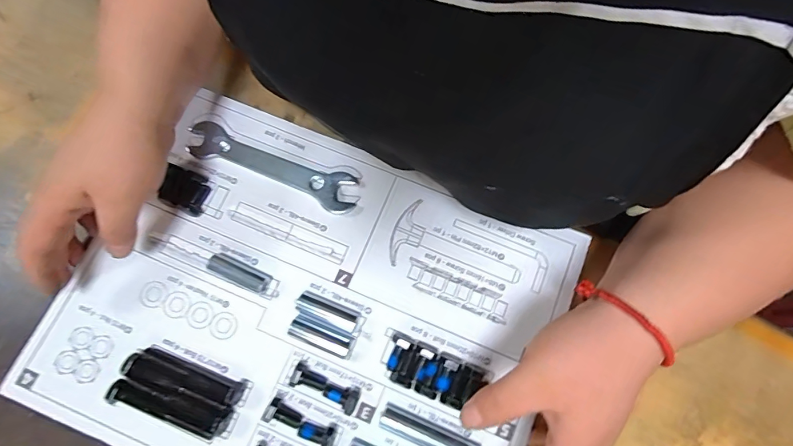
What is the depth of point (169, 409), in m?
0.295
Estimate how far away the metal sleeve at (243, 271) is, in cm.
32.8
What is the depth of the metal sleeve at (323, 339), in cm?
31.8
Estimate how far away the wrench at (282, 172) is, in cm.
35.4
